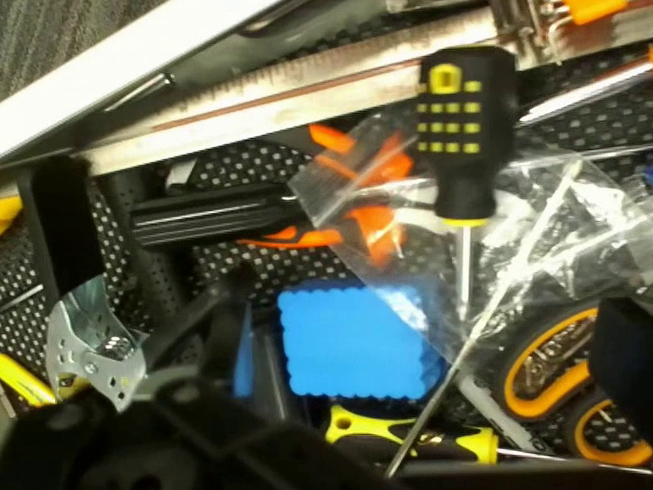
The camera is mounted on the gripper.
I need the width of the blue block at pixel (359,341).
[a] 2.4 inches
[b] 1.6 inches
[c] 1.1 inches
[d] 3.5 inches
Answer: a
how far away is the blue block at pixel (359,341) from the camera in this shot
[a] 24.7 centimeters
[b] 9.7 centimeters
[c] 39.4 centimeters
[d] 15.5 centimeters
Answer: a
